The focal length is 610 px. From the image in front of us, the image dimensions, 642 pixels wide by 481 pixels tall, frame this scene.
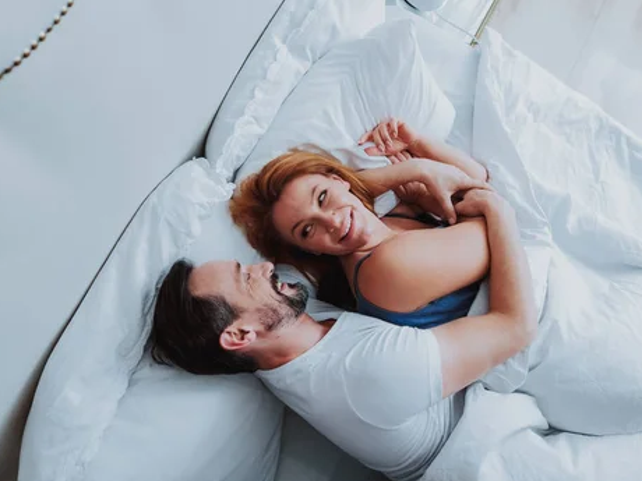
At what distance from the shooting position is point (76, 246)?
0.78 m

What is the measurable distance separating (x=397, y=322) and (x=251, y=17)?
0.58 metres

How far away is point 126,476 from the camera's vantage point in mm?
847

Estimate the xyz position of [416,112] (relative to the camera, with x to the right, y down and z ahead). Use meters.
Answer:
(0.19, -0.25, 1.19)

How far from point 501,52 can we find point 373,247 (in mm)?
662

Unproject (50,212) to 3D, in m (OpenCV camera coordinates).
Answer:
(-0.31, -0.03, 0.70)

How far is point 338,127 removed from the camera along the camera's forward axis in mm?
1144

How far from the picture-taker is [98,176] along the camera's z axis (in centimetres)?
76

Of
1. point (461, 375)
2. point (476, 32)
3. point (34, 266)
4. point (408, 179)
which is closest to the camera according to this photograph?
point (34, 266)

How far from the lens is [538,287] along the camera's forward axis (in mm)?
1041

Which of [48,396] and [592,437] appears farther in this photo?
[592,437]

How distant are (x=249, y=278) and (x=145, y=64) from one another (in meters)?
0.34

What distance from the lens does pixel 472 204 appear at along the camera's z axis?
3.59 ft

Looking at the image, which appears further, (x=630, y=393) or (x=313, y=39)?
(x=313, y=39)

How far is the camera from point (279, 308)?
92cm

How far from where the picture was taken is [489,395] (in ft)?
3.26

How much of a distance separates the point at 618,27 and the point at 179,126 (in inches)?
68.0

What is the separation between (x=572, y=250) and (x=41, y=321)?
0.94 meters

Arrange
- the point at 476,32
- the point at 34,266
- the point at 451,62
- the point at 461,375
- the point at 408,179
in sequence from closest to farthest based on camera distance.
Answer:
the point at 34,266 < the point at 461,375 < the point at 408,179 < the point at 451,62 < the point at 476,32

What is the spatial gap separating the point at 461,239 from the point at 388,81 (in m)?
0.35

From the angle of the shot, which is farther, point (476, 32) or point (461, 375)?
point (476, 32)

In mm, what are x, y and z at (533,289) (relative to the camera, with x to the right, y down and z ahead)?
(363, 83, 1025)

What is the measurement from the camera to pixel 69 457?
820 millimetres
